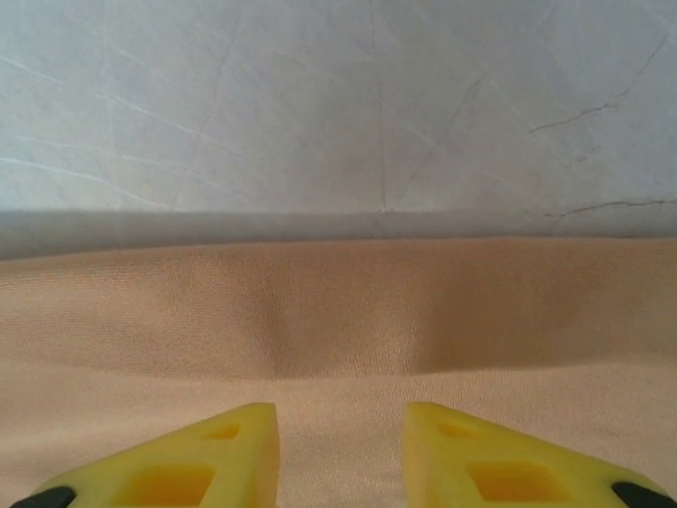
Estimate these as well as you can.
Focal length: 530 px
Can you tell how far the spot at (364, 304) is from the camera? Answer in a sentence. It's 10.5 cm away.
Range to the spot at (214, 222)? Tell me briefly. Depth: 10.5 cm.
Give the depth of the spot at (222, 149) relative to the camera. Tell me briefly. About 9.7 cm.
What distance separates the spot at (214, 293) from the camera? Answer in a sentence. The spot at (214, 293) sits about 10.9 cm away.
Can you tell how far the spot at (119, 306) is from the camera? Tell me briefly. Roughly 11.4 cm from the viewpoint.
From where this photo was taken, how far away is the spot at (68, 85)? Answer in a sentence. I'd say 9.6 cm.
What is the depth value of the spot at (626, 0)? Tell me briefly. 7.3 cm, roughly.
